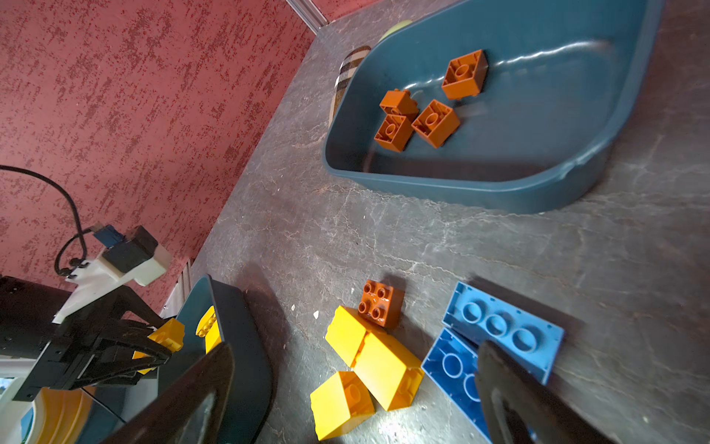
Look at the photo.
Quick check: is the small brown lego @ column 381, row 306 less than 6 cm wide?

yes

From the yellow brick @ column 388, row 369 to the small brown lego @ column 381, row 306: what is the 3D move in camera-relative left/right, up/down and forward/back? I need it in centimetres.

left by 0.1 cm, up by 3.1 cm, forward by 3.5 cm

